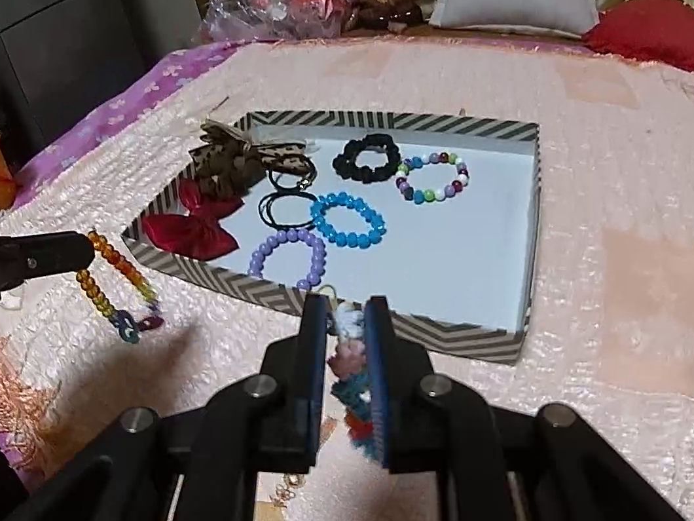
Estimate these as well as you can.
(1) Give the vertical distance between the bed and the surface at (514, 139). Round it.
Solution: roughly 2 centimetres
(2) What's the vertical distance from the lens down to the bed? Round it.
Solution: roughly 22 centimetres
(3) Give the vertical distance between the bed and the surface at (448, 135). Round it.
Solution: roughly 2 centimetres
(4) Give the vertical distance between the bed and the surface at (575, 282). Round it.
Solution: roughly 0 centimetres
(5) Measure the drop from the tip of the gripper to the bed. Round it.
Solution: roughly 11 centimetres
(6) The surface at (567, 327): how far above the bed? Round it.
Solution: roughly 0 centimetres
